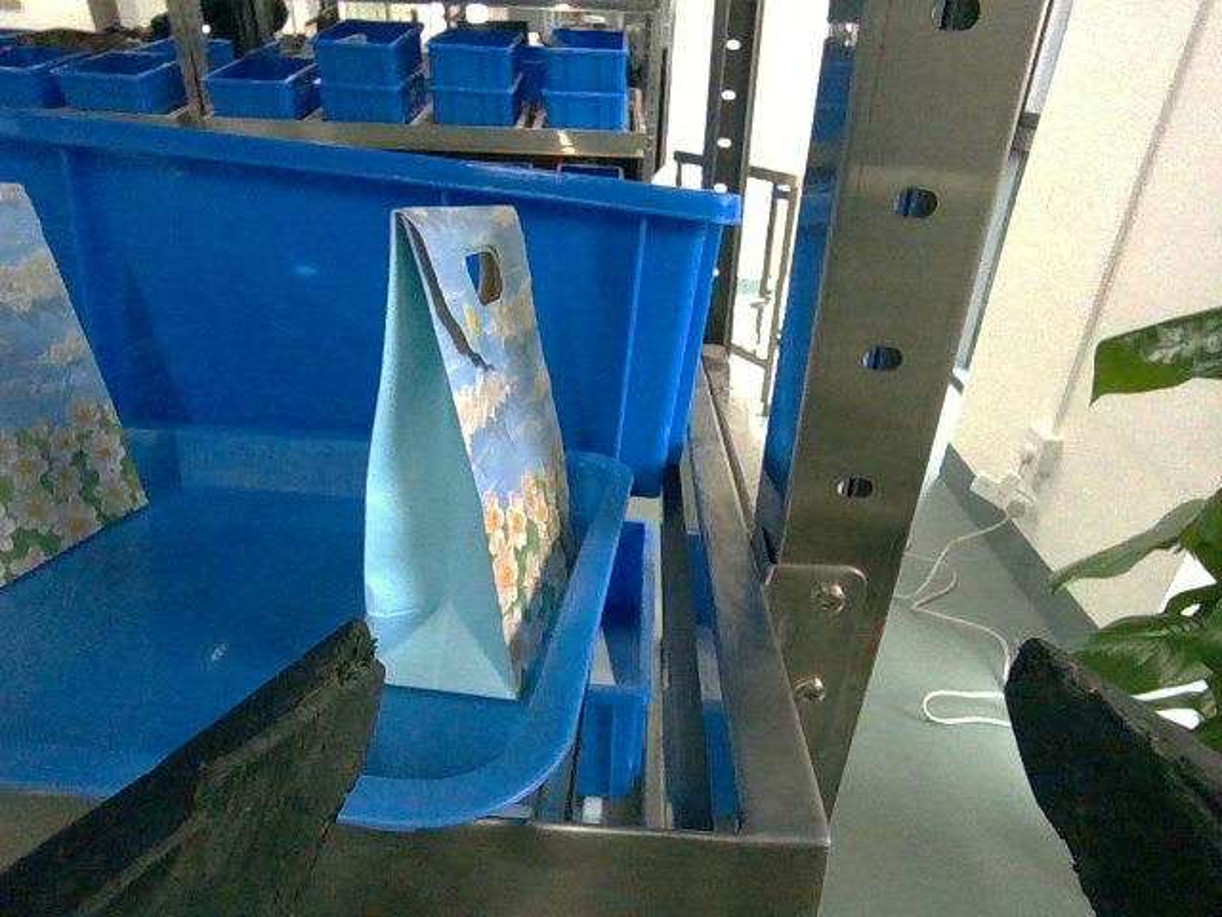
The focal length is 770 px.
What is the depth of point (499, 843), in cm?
19.3
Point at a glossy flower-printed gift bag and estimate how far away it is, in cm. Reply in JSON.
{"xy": [468, 553], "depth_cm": 24.4}
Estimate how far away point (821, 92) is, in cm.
23.2
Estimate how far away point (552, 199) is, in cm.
36.2
